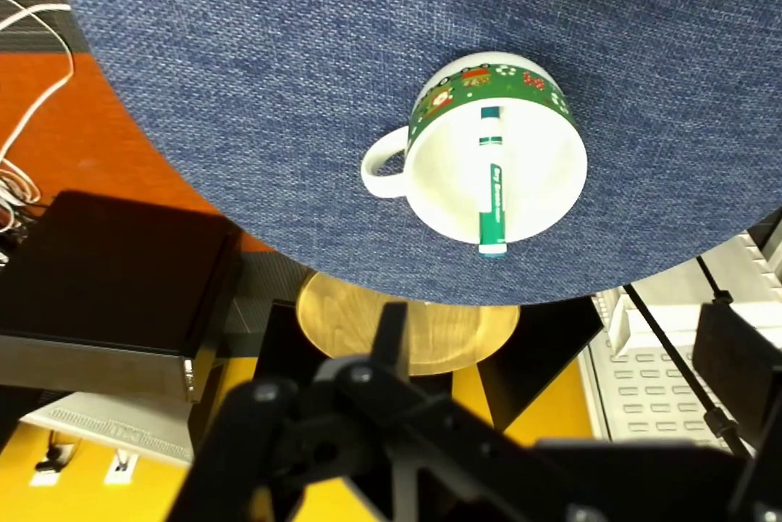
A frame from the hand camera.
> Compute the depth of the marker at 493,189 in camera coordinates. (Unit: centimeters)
37.3 centimeters
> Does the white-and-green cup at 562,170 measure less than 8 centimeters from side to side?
no
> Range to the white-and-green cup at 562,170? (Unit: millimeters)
360 millimeters
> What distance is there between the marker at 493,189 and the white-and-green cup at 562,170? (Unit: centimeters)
4.9 centimeters
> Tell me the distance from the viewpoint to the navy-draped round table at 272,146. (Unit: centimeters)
42.6 centimeters
